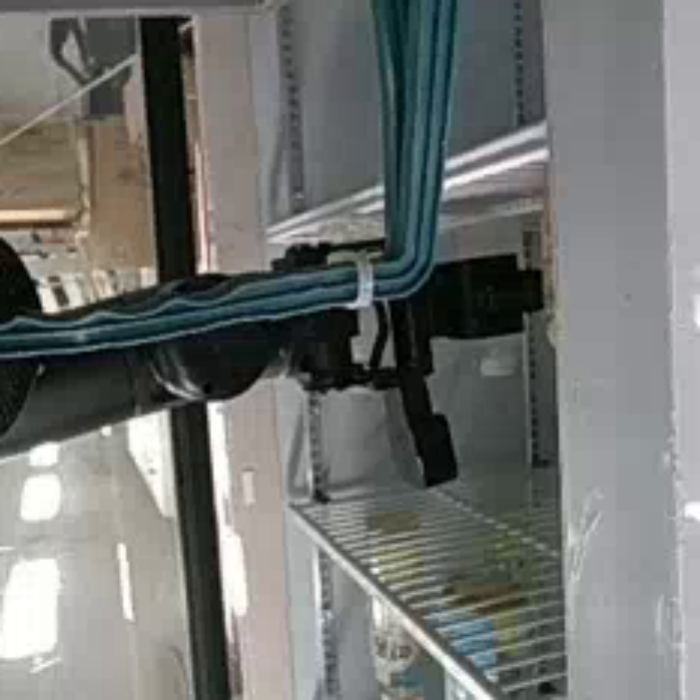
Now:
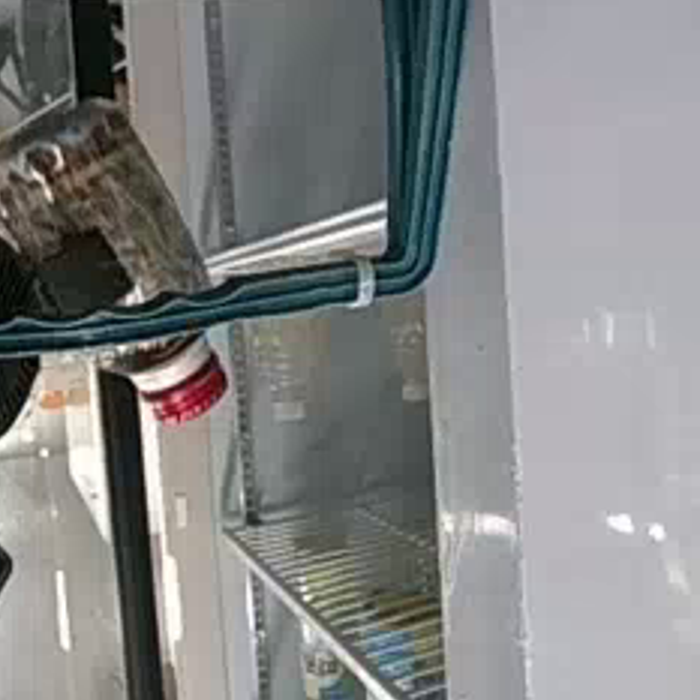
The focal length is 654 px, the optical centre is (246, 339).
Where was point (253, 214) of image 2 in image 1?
[322, 179]
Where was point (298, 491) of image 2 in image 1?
[367, 468]
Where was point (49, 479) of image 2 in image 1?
[110, 455]
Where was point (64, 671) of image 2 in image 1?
[128, 639]
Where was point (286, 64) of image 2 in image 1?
[362, 19]
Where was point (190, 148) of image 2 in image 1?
[259, 112]
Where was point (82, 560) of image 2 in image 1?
[143, 534]
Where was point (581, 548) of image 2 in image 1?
out of view
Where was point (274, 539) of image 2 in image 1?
[344, 517]
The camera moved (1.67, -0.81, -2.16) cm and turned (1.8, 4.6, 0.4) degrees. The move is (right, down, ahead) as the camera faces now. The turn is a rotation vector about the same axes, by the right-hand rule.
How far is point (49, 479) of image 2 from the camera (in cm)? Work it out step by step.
Same point in image 1: (110, 455)
Lens distortion: small
Without the rotation = (110, 455) rotated by (-1.8, -4.6, -0.4) degrees = (54, 480)
Parallax in x = 54 - 49 = 5 px, too small to triangulate
Estimated depth ~ 69.9 cm
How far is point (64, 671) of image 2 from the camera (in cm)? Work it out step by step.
Same point in image 1: (128, 639)
Lens distortion: small
Without the rotation = (128, 639) rotated by (-1.8, -4.6, -0.4) degrees = (73, 671)
Parallax in x = 73 - 64 = 9 px, too small to triangulate
Estimated depth ~ 70.3 cm
